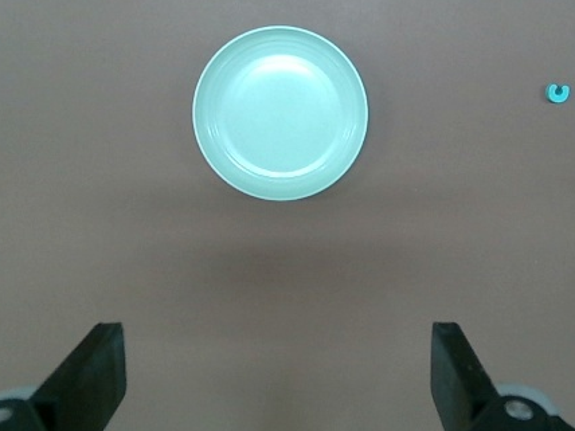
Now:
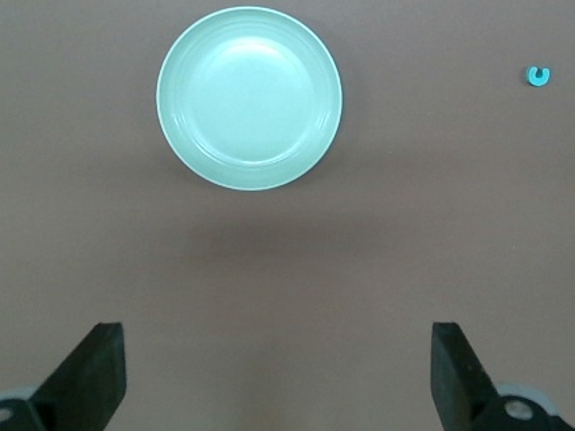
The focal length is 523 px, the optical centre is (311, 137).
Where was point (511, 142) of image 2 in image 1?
[532, 158]
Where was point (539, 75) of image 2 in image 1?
[559, 93]
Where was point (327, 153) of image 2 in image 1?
[352, 166]
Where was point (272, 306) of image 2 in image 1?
[298, 315]
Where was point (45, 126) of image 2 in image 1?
[87, 138]
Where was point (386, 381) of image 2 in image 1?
[409, 393]
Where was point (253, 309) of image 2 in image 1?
[279, 317]
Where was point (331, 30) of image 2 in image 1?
[357, 48]
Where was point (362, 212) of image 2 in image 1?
[386, 224]
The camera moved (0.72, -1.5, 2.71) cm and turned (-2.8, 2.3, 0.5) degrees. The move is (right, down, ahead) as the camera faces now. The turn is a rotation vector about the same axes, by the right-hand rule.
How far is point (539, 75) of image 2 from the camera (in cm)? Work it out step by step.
In image 1: (559, 93)
Lens distortion: small
Without the rotation = (559, 93) rotated by (2.8, -2.3, -0.5) degrees = (534, 66)
Disparity in y = 66 - 75 = -9 px, too small to triangulate
Estimated depth: about 59.4 cm
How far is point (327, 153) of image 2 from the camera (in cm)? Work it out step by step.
In image 1: (352, 166)
Lens distortion: small
Without the rotation = (352, 166) rotated by (2.8, -2.3, -0.5) degrees = (331, 140)
Disparity in y = 140 - 153 = -13 px
Pixels from centre = 140 - 137 = 3 px
Depth = (focal length * move down - pixels from centre * move ahead) / disparity = (523 * (-1.5) - 3 * 2.71) / (-13) = (-784.5 - 8.13) / (-13) = -792.63 / (-13) = 61.0 cm
